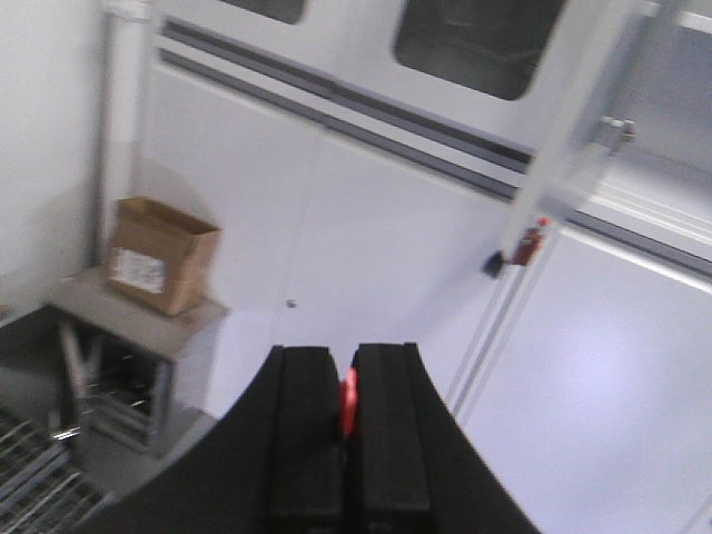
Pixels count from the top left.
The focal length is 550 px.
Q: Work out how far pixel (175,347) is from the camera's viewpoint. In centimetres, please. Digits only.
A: 117.5
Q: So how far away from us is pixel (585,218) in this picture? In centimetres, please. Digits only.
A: 92.0
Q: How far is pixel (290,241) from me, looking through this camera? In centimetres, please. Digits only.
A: 119.4
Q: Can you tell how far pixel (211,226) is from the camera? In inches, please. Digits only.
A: 50.1
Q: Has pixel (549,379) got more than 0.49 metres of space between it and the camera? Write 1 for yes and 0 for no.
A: 1
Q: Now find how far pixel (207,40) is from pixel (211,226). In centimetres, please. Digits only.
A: 40.4
